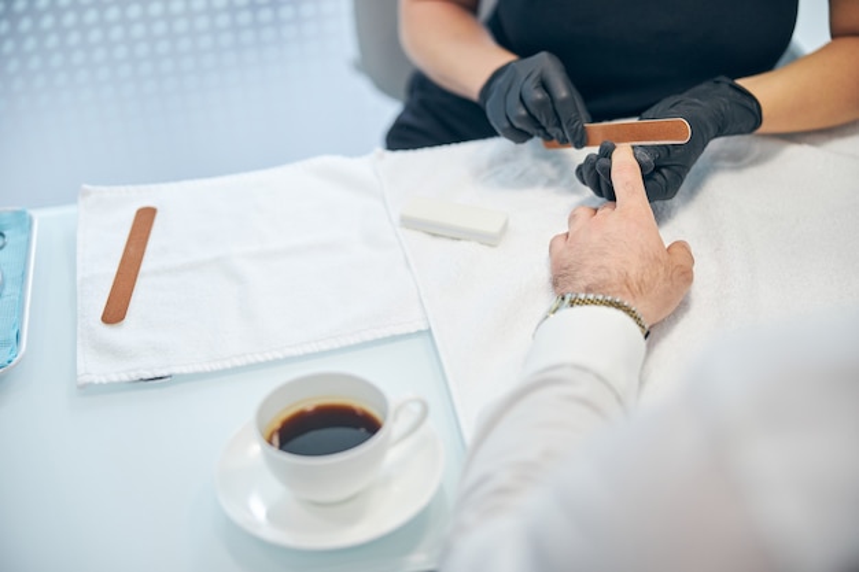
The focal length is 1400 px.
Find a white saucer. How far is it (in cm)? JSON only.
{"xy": [336, 519], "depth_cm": 100.0}
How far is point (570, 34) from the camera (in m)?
1.41
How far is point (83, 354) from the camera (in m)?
1.13
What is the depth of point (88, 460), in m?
1.07
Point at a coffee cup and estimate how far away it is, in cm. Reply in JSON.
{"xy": [331, 434], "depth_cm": 100.0}
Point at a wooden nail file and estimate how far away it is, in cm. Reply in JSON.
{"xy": [634, 133], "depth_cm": 123.9}
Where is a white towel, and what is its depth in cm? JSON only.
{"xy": [242, 270], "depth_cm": 120.0}
